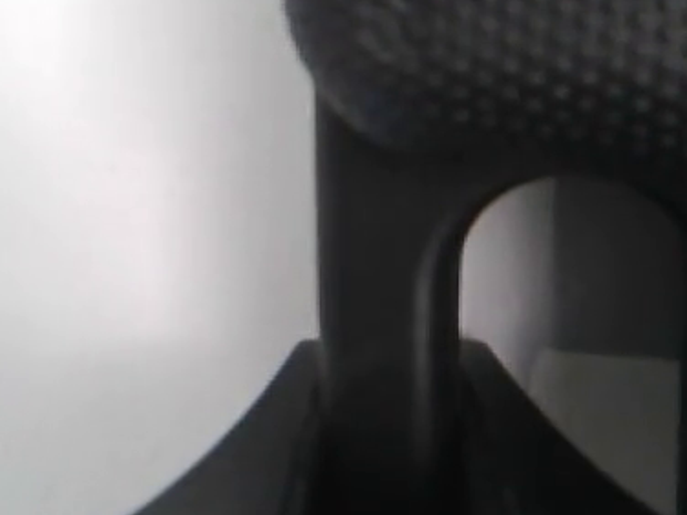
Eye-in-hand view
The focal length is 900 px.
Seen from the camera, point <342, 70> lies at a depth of 7.3 centimeters.
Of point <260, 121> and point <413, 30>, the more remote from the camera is point <260, 121>.
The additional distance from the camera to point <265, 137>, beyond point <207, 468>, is 4.0 centimeters.
